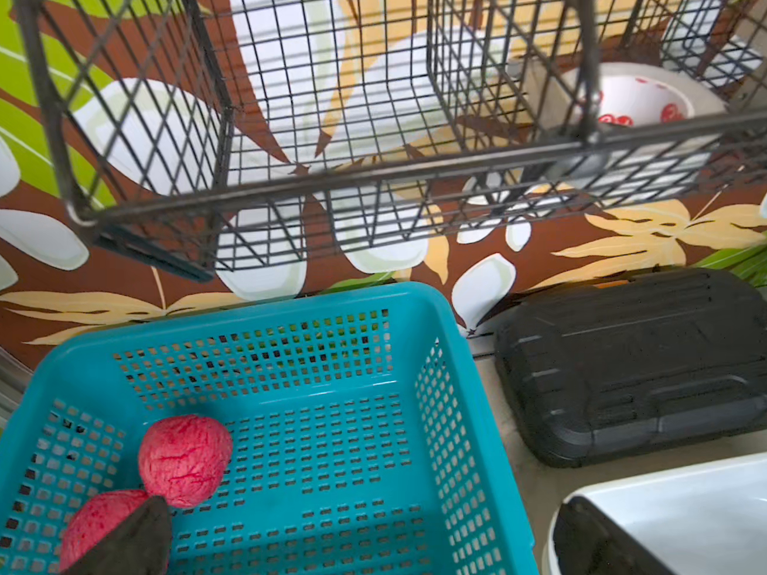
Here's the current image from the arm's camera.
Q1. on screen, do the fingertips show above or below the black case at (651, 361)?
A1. The fingertips appear below the black case at (651, 361) in the photo.

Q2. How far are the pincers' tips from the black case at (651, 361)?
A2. About 33.5 centimetres straight-line.

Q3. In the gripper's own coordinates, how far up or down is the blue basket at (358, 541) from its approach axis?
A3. Move 22.2 centimetres down.

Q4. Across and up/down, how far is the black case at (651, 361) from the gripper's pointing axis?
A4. Move 23.9 centimetres right and 10.6 centimetres down.

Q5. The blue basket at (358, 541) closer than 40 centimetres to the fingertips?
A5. yes

